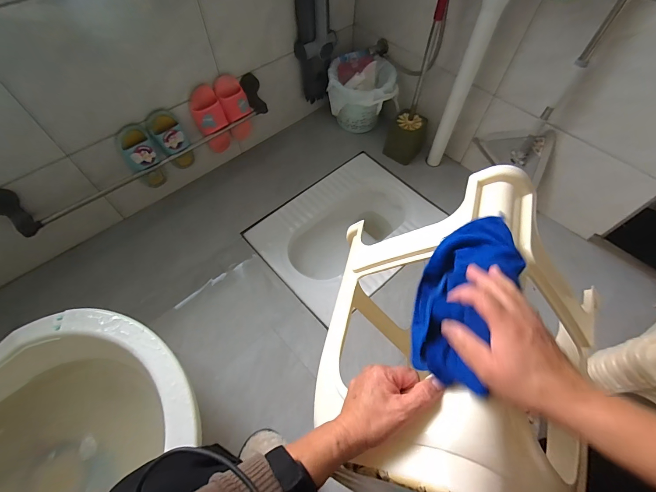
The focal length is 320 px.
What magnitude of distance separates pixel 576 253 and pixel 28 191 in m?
1.550

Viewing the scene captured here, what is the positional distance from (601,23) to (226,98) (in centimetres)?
96.8

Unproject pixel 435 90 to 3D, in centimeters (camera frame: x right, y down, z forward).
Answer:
(36.4, -52.5, 106.5)

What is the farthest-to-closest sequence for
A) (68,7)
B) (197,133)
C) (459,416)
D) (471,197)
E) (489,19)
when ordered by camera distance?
(197,133), (489,19), (68,7), (471,197), (459,416)

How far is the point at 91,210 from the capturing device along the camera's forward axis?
3.135ft

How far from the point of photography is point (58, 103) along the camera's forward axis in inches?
29.40

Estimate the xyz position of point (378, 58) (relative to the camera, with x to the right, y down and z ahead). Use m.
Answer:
(0.185, -0.689, 1.162)

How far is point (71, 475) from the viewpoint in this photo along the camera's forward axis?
2.225 feet

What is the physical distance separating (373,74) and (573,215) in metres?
0.828

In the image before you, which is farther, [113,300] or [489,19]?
[113,300]

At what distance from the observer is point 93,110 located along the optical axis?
81.3 cm

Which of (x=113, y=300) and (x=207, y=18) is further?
(x=113, y=300)

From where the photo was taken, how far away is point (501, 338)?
310mm

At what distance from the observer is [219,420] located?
755 mm

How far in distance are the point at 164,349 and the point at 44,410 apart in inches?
18.15

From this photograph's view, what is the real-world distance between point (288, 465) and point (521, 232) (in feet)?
1.434

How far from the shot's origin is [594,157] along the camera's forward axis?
0.869 m

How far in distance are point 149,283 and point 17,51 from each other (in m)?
0.659

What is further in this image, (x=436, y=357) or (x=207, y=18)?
(x=207, y=18)

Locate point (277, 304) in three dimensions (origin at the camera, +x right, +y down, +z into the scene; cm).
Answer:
(-14.8, 17.3, 92.9)

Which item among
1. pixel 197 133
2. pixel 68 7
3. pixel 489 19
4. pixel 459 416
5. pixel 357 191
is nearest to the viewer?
pixel 459 416

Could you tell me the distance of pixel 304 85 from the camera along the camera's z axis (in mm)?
1195

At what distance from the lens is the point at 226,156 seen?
45.71 inches
